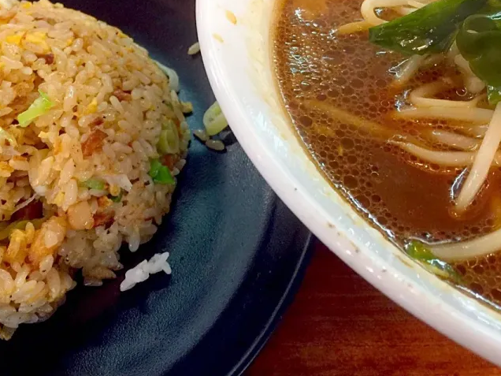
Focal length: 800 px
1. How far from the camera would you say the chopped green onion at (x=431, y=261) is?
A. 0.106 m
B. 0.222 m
B
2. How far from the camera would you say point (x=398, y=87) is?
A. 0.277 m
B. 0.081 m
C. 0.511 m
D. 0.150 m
A
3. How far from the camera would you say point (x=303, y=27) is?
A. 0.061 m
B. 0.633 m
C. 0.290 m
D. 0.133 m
C
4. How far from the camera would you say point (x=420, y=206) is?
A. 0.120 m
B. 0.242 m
B
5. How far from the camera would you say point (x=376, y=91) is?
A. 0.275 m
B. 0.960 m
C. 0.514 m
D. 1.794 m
A
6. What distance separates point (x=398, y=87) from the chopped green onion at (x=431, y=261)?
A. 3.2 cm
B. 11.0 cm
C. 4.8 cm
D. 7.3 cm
D
